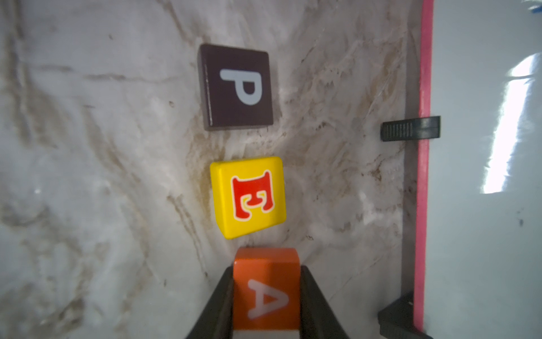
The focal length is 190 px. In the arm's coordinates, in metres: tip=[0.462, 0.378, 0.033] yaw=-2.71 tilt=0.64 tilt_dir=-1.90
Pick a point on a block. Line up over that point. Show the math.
Block: at (267, 296)
Going straight down, the gripper lands at: (268, 277)
Offset right in the image: about -0.005 m
Offset up in the image: about -0.002 m
Image right, in the arm's axes = (cos(yaw), sin(yaw)) = (cos(-2.71), sin(-2.71)) = (-0.908, -0.418)
Image up, in the arm's axes = (-sin(yaw), cos(yaw)) = (0.418, -0.908)
Move = offset right * image right + offset up * image up = -0.005 * (-0.908, -0.418) + (-0.002) * (0.418, -0.908) = (0.004, 0.004) m
Goal = tip + move = (0.462, 0.378) + (0.004, 0.004) = (0.466, 0.382) m
Distance to move = sqrt(0.004^2 + 0.004^2) = 0.006 m
Lined up before moving (within 0.02 m)? 0.006 < 0.02, so yes
